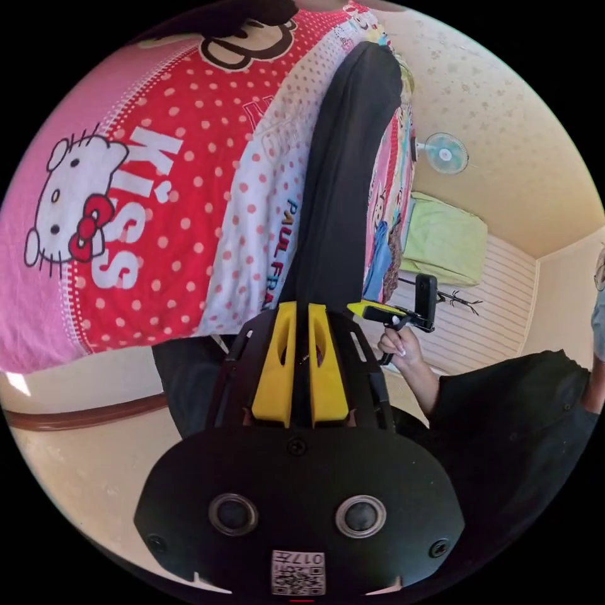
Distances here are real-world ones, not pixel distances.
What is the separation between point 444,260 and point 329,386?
2034mm

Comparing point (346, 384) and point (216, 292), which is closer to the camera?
point (346, 384)

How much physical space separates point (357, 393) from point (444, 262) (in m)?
2.024

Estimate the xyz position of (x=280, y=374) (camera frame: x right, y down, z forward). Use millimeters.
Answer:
(-11, 29, 75)

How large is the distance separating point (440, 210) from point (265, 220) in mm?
2165

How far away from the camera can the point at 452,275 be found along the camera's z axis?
143.4 centimetres

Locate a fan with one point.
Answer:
[444, 151]

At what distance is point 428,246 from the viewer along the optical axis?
4.885 feet

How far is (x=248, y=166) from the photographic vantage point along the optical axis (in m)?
0.096

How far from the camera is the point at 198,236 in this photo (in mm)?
89

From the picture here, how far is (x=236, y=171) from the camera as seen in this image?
0.090 metres

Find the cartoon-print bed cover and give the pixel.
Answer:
[189,189]

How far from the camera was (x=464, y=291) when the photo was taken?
154.6 centimetres

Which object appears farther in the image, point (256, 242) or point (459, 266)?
point (459, 266)

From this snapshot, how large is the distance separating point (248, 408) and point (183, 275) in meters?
0.082

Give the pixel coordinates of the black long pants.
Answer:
[343, 189]

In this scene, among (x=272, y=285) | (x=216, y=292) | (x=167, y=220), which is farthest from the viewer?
(x=272, y=285)

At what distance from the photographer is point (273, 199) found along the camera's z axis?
0.416 ft

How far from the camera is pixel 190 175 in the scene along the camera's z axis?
0.069m

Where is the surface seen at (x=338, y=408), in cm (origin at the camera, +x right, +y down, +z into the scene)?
(1.3, 3.9, 6.3)
